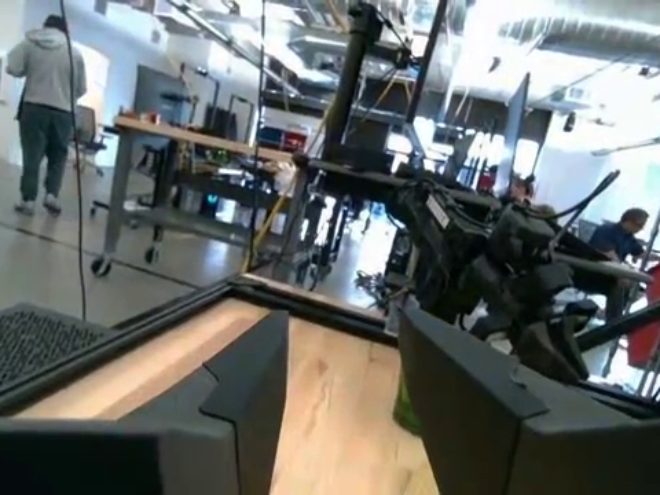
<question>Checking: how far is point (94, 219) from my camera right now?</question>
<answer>It's 3.85 metres away.</answer>
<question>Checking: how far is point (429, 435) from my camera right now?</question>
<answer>It's 0.09 metres away.</answer>
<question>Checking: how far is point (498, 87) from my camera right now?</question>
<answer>It's 4.82 metres away.</answer>
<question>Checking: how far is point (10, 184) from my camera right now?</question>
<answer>It's 4.44 metres away.</answer>
